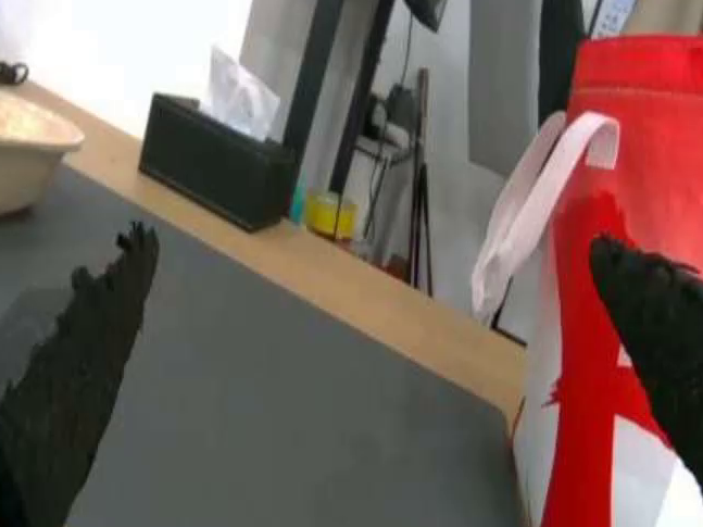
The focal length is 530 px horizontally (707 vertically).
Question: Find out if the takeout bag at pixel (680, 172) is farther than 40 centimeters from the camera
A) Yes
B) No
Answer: B

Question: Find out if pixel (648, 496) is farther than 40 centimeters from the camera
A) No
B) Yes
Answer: A

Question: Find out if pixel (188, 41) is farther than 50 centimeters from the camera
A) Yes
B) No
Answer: A

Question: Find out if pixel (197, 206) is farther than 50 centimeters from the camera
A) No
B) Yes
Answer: B

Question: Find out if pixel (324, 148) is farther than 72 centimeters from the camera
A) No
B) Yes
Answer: B

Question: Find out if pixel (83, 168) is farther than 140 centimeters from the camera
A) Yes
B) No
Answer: B

